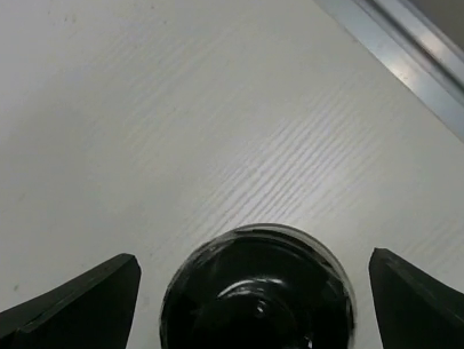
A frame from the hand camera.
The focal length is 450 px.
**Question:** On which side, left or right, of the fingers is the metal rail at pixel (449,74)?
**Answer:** Right

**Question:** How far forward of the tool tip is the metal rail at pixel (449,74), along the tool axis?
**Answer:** 5.1 inches

